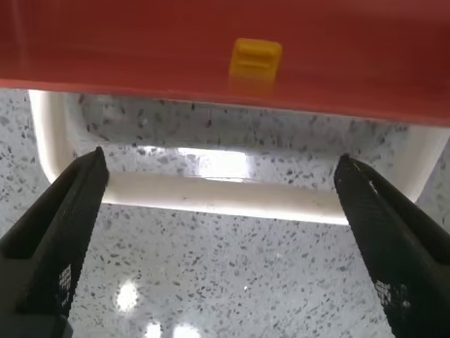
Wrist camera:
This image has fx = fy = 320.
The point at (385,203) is 2.8 inches above the work surface.
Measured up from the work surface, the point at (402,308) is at 3.7 inches.
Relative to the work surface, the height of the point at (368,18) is 0.0 inches.
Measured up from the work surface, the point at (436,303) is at 4.0 inches.
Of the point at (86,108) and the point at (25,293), the point at (25,293) is higher.
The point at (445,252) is 3.5 inches above the work surface.
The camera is 5.9 inches above the work surface.
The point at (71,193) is 2.8 inches above the work surface.
